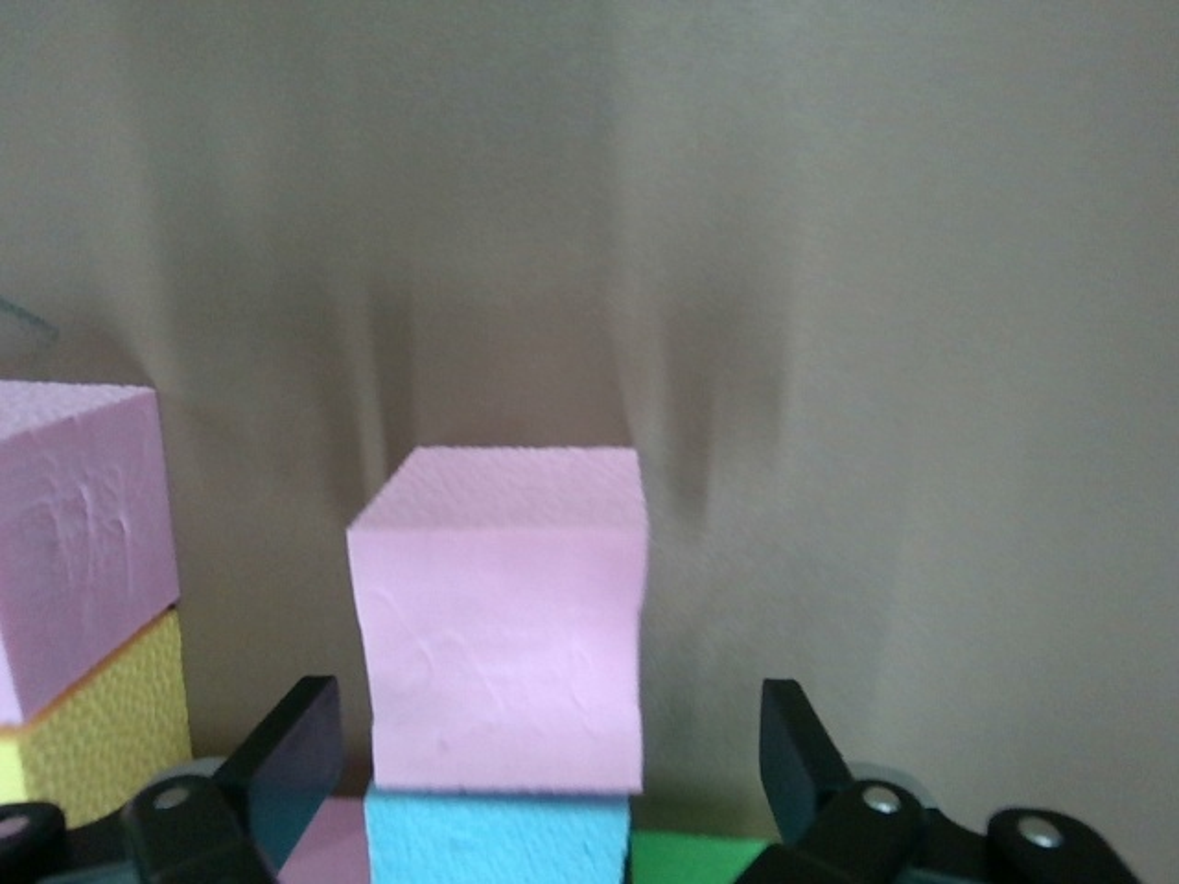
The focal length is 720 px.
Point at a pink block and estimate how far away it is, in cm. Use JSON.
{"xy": [501, 557], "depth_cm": 13.9}
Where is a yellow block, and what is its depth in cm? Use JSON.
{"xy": [113, 732], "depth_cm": 18.5}
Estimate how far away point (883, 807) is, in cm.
10.2
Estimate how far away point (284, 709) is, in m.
0.13
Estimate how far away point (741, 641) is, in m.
0.21
